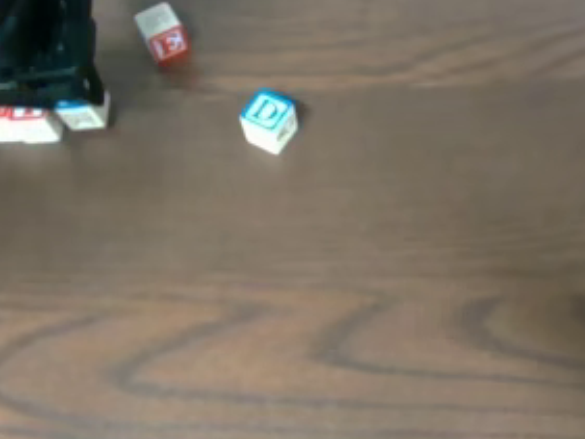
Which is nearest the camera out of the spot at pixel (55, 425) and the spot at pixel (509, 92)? the spot at pixel (55, 425)
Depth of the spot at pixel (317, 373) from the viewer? 43.5 cm
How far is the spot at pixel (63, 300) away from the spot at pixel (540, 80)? 39.2 cm
